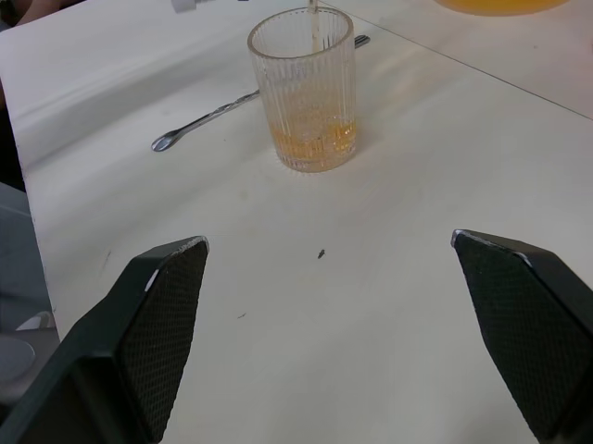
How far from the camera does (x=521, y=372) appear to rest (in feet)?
0.24

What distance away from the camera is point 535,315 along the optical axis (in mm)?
69

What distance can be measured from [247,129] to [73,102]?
22.6 centimetres

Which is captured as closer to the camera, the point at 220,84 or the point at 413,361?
the point at 413,361

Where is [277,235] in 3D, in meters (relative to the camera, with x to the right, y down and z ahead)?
(-0.012, 0.012, 0.256)

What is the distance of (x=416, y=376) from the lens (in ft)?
0.58

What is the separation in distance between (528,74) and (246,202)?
0.28 meters

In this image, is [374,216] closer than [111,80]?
Yes

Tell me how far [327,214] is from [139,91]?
0.28 m

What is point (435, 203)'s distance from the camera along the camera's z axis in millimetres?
252

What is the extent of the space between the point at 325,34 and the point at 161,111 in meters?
0.20

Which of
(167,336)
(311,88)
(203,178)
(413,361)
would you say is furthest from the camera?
(203,178)

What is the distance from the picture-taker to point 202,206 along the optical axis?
0.28 metres

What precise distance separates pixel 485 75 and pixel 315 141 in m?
0.19

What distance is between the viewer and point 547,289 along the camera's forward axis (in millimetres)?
66

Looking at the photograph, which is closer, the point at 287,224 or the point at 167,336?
the point at 167,336

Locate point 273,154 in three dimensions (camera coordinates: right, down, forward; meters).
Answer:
(-0.018, -0.054, 0.308)

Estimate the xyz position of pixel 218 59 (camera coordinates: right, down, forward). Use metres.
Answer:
(-0.088, -0.184, 0.420)

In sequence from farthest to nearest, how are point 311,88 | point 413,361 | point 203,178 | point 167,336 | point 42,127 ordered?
point 42,127 → point 203,178 → point 311,88 → point 413,361 → point 167,336

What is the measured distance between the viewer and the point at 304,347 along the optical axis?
0.20 m

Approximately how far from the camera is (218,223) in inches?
10.62

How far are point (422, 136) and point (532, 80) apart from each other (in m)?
0.12

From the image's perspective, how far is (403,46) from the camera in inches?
15.12
